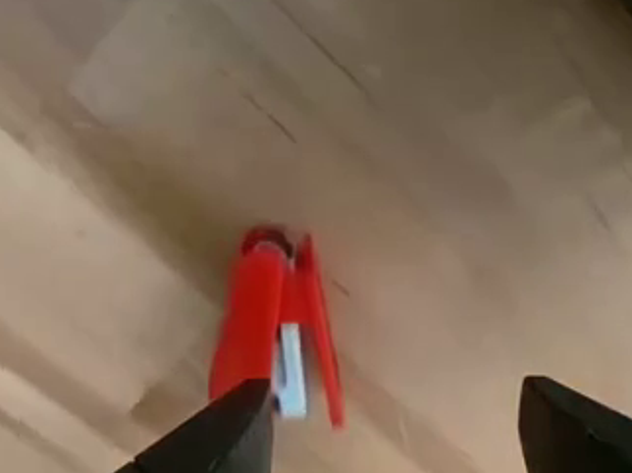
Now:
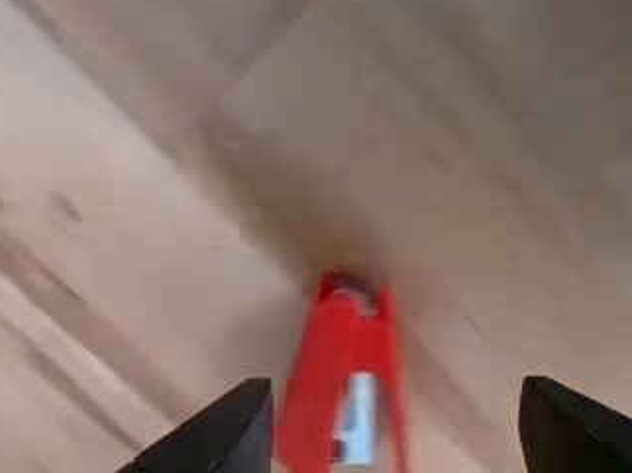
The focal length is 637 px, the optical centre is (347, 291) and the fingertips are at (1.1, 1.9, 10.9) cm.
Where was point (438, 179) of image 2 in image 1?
[292, 151]
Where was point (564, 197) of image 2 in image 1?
[413, 160]
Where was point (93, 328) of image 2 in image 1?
out of view
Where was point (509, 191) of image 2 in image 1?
[361, 157]
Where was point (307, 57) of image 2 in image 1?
[152, 45]
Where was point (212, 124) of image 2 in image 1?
[60, 107]
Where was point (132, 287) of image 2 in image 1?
[3, 277]
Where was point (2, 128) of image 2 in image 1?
out of view
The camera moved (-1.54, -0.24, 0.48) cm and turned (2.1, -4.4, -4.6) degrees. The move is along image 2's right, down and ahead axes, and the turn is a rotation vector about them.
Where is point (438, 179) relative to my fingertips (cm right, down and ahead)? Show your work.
Match in image 1: (292, 151)
Lens distortion: small
Corrected for the turn = (292, 151) rotated by (-2.1, 4.4, 4.6) degrees = (352, 174)
Shift in x = 352 − 438 = -86 px
Pixels from centre = 352 − 347 = 5 px
Depth = (focal length × move right − pixels from centre × move ahead) / shift = (637 × (-1.54) − 5 × 0.48) / (-86) = (-980.98 − 2.4) / (-86) = -983.38 / (-86) = 11.4 cm
Right of the camera = (x − centre x) × depth / focal length = (438 − 347) × 11.4 / 637 = 1.6 cm
Down from the camera = (y − centre y) × depth / focal length = (179 − 291) × 11.4 / 637 = -2.0 cm
From the fingertips = (right, down, depth) − fingertips = (1.6, -2.0, 11.4) − (1.1, 1.9, 10.9) = (0.5, -3.9, 0.5) cm
Between the fingers? no
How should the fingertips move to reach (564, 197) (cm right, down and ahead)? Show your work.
Match in image 1: (413, 160)
Lens distortion: small
Corrected for the turn = (413, 160) rotated by (-2.1, 4.4, 4.6) degrees = (472, 190)
Shift in x = 472 − 564 = -92 px
Pixels from centre = 472 − 347 = 125 px
Depth = (focal length × move right − pixels from centre × move ahead) / shift = (637 × (-1.54) − 125 × 0.48) / (-92) = (-980.98 − 60) / (-92) = -1040.98 / (-92) = 11.3 cm
Right of the camera = (x − centre x) × depth / focal length = (564 − 347) × 11.3 / 637 = 3.8 cm
Down from the camera = (y − centre y) × depth / focal length = (197 − 291) × 11.3 / 637 = -1.7 cm
From the fingertips = (right, down, depth) − fingertips = (3.8, -1.7, 11.3) − (1.1, 1.9, 10.9) = (2.7, -3.6, 0.4) cm
Between the fingers? no
